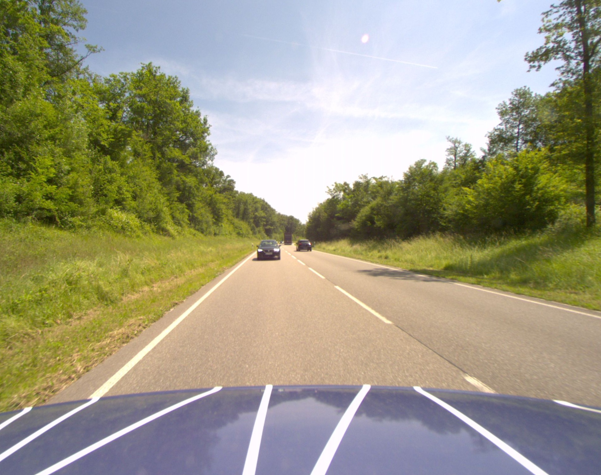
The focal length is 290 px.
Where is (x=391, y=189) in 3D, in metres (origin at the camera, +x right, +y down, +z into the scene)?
(9.42, -5.12, 32.05)

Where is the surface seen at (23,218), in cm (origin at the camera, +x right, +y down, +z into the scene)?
(-1239, -85, 1159)

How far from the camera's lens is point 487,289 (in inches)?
373

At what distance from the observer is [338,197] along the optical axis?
61978 mm

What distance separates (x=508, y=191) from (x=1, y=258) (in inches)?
917

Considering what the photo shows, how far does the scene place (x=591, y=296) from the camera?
855 centimetres

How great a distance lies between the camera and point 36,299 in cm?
632

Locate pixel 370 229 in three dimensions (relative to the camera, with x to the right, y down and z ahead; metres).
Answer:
(8.67, -1.01, 38.32)

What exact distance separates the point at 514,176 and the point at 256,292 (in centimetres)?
1821

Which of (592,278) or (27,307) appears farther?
(592,278)

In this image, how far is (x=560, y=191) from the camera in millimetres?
17254

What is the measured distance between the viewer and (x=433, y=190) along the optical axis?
2684cm

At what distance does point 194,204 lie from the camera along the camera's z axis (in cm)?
4469

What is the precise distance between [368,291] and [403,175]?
71.3 ft

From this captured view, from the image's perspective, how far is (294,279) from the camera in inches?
461

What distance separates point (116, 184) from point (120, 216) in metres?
4.38

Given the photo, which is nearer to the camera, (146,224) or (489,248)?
(489,248)

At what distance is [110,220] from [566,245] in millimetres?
25031

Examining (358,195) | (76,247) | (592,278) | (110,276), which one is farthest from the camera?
(358,195)

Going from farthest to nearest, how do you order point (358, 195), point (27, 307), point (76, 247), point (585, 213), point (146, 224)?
point (358, 195), point (146, 224), point (585, 213), point (76, 247), point (27, 307)

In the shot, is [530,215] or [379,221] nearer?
[530,215]

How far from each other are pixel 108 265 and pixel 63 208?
15.7ft

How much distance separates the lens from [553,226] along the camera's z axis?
16.8 metres
